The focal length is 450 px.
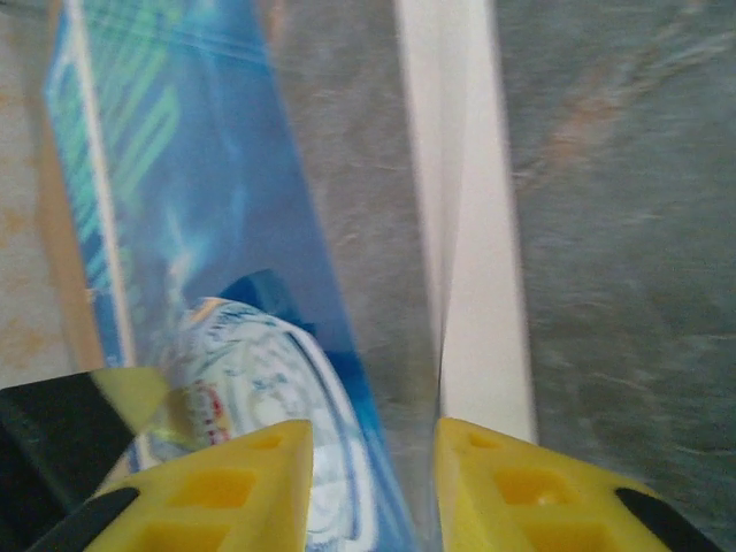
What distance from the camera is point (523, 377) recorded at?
10.4cm

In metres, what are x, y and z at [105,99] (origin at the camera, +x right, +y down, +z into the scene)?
(-0.170, -0.110, 0.283)

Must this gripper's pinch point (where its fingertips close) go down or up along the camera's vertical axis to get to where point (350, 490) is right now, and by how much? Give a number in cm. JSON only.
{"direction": "down", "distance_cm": 4.0}

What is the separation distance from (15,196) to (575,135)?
2.070 feet

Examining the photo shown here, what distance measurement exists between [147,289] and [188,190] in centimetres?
8.7

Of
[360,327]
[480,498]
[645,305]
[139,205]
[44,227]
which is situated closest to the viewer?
[480,498]

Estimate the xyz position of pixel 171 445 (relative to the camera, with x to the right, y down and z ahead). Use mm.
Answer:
(-123, 106, 272)

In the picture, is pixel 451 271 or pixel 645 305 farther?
pixel 451 271

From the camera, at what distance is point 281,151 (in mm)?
159

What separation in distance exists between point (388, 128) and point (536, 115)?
0.04m

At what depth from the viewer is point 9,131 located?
0.52 m

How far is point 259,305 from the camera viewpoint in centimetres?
18.0

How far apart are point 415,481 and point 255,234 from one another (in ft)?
0.35

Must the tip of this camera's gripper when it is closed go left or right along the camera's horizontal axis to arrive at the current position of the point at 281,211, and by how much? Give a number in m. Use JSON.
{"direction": "left", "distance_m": 0.034}

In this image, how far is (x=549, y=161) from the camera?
0.09 metres

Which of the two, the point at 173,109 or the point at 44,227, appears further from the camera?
the point at 44,227

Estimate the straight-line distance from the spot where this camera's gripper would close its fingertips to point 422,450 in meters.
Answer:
0.04

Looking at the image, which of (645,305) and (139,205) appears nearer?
(645,305)

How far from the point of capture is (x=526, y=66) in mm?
94

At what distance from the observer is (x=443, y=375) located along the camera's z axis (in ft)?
0.40

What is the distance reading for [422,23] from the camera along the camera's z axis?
111mm

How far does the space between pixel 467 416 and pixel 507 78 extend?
8.2 cm

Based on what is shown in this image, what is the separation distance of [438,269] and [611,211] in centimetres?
4.4

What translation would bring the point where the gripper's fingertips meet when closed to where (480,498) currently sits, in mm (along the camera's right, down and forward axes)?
(15, -3, -31)

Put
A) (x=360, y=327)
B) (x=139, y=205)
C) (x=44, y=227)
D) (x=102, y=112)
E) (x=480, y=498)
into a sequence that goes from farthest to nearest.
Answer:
(x=44, y=227) > (x=102, y=112) > (x=139, y=205) > (x=360, y=327) > (x=480, y=498)

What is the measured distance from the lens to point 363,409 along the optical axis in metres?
0.14

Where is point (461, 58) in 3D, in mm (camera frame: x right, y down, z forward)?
(21, -50, 104)
